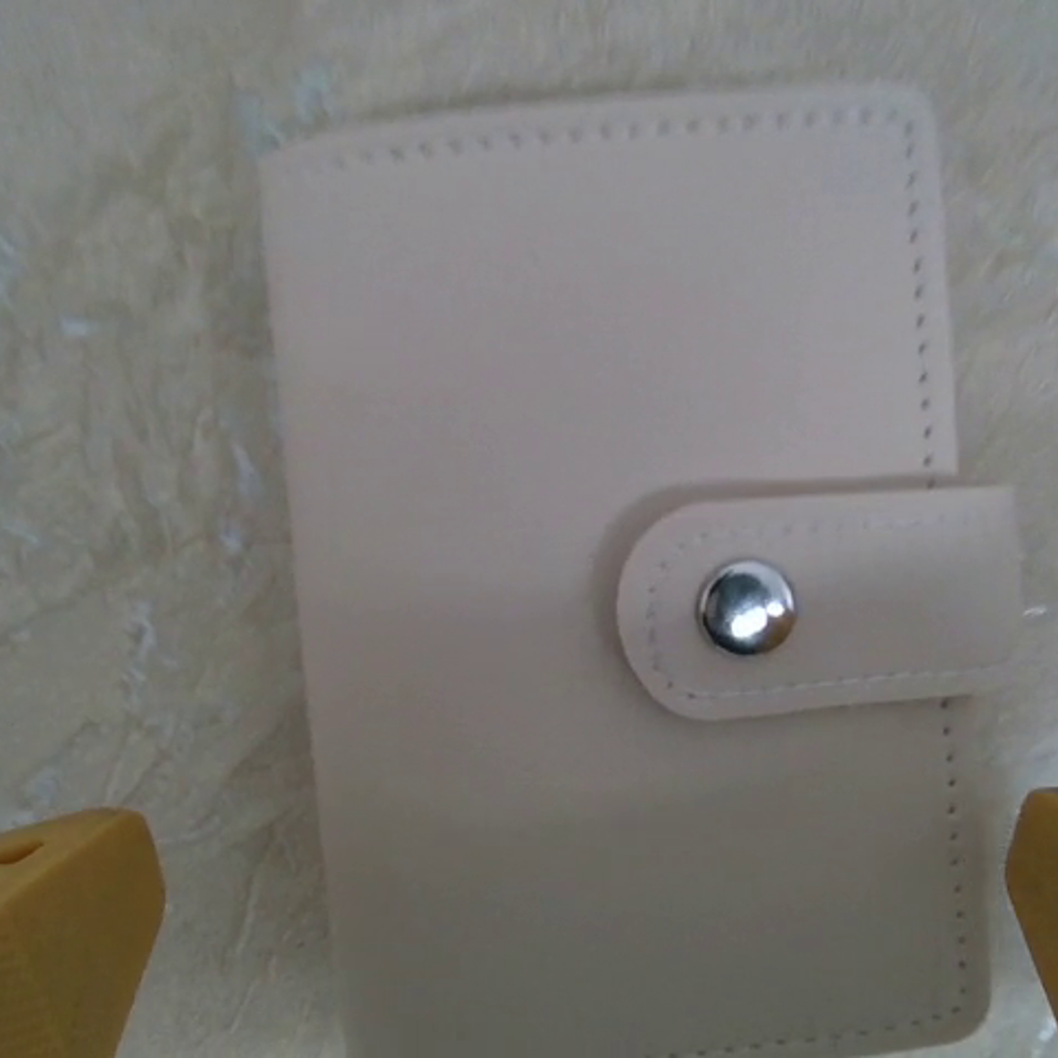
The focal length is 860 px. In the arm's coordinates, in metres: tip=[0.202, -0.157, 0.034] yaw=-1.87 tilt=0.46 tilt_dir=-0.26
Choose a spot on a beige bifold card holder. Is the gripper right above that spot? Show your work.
Beige bifold card holder: pixel (655, 589)
Spot straight below the gripper: (573, 836)
Offset right in the image ≈ 0.008 m
Offset up in the image ≈ 0.028 m
Image right, in the arm's axes = (cos(yaw), sin(yaw)) = (cos(-1.87), sin(-1.87)) = (-0.295, -0.956)
Image up, in the arm's axes = (-sin(yaw), cos(yaw)) = (0.956, -0.295)
Move = offset right × image right + offset up × image up = 0.008 × (-0.295, -0.956) + 0.028 × (0.956, -0.295) = (0.024, -0.016) m
Goal = tip + move = (0.202, -0.157) + (0.024, -0.016) = (0.226, -0.173) m
Length of the move = √(0.024² + (-0.016)²) = 0.029 m
Lined up (within 0.02 m)? 0.029 ≥ 0.02, so no
